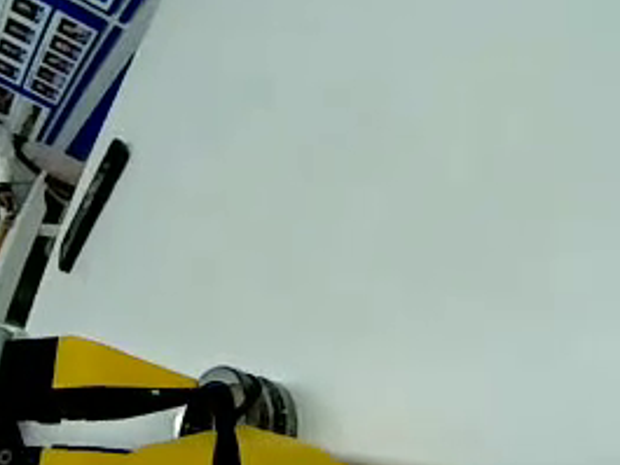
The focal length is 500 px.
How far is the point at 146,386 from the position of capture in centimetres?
14.0

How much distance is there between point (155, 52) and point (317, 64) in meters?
0.522

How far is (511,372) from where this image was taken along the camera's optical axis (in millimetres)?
96

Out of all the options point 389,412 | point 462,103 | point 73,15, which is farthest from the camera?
point 73,15

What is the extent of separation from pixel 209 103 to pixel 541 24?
0.260 m

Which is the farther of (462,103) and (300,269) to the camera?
(300,269)

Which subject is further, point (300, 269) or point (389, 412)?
point (300, 269)

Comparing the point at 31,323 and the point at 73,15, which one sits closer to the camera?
the point at 31,323

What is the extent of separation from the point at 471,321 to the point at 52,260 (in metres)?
0.675

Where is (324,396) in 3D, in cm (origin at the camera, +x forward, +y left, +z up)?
(13.6, -0.5, -4.7)

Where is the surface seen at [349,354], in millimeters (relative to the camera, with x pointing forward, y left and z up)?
(136, -12, -34)

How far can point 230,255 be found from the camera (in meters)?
0.217

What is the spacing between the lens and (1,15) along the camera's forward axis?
7.974 ft

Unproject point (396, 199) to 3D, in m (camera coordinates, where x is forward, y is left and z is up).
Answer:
(0.149, -0.026, 0.010)

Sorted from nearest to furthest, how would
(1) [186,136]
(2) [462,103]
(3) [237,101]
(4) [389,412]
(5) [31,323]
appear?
(4) [389,412] → (2) [462,103] → (3) [237,101] → (1) [186,136] → (5) [31,323]

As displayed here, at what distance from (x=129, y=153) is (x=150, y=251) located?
233 millimetres

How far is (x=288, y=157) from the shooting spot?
8.40 inches

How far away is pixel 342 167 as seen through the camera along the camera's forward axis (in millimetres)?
178

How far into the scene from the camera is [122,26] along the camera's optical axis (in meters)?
2.574

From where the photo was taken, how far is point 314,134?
0.205 meters

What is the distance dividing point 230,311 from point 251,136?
4.02 inches

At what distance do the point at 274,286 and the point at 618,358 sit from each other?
0.125m

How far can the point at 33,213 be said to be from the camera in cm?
185.0
